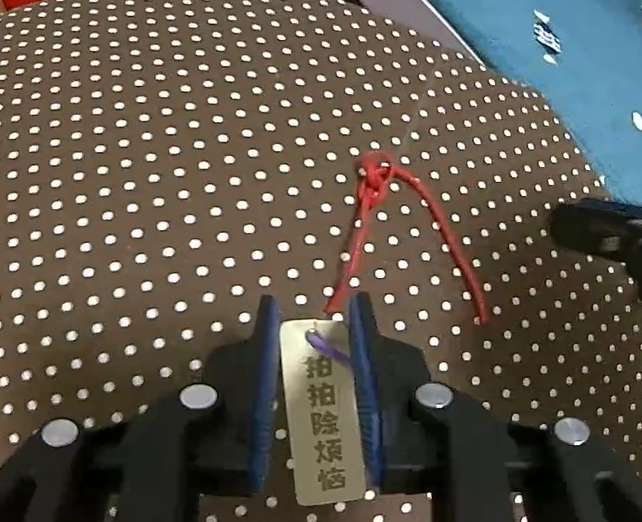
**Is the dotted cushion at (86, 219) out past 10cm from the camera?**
Yes.

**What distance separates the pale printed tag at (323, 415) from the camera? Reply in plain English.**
Roughly 12.8cm.

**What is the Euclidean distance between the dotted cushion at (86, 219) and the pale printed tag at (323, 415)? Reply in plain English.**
Roughly 13.3cm.

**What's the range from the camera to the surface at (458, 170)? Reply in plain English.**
The camera is 22.2cm from the surface at (458, 170).

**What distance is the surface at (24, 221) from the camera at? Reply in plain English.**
It's roughly 17.4cm from the lens.

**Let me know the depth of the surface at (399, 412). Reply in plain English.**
8.0cm, roughly.

